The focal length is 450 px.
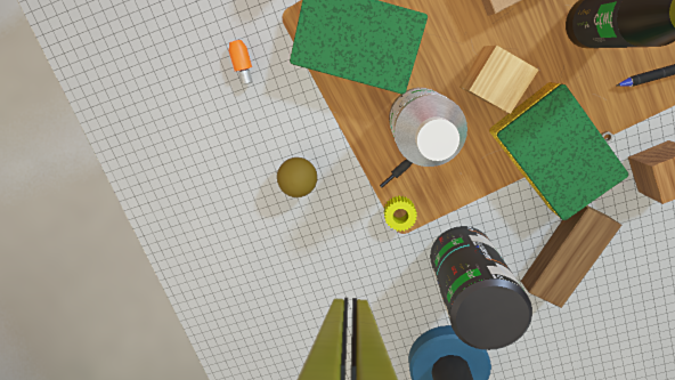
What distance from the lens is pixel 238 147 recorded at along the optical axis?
1.495 feet

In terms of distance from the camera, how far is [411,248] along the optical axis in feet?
1.567

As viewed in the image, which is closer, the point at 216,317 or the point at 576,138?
the point at 576,138

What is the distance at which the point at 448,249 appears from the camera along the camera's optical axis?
1.407 ft

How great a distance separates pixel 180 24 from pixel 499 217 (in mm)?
366

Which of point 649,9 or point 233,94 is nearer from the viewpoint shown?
point 649,9

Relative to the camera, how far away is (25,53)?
4.055ft

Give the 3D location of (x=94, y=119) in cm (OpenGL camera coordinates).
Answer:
(-24.4, 7.1, -45.5)

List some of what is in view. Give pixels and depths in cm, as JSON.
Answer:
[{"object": "plug", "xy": [397, 171], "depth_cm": 44.5}, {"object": "bottle", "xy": [428, 127], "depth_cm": 32.1}, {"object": "cube", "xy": [498, 78], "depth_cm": 38.3}, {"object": "can", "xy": [479, 290], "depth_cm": 35.3}, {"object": "ball", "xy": [297, 177], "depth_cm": 42.1}, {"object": "gear", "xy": [399, 220], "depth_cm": 45.9}]

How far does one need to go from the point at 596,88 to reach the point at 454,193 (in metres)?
0.163

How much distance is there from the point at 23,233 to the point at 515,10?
1.528m

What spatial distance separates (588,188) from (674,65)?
0.133 metres

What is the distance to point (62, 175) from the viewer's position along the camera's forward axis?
4.375 ft

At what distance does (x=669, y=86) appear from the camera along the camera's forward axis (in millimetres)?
417

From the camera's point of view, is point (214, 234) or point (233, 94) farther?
point (214, 234)

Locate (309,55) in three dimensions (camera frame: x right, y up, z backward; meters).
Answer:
(-0.024, 0.118, -0.395)

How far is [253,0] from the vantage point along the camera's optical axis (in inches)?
16.33

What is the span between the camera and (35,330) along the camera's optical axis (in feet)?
4.913
